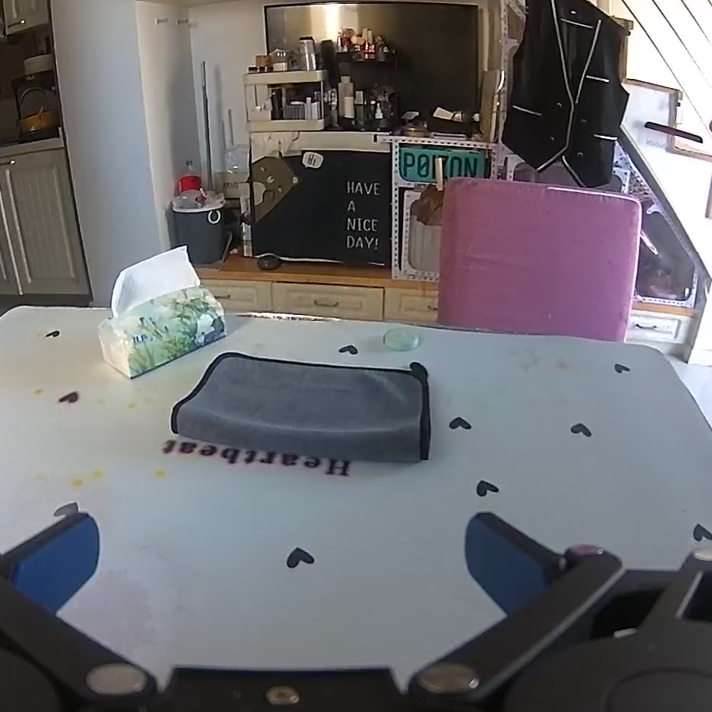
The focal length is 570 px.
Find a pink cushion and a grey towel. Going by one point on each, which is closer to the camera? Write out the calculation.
Pink cushion: at (530, 256), depth ≈ 186.0 cm
Grey towel: at (264, 404), depth ≈ 70.3 cm
Compare the depths: 70.3 < 186.0
Answer: grey towel
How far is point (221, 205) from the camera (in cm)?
244.3
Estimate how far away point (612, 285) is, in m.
1.84
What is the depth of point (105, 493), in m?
0.59
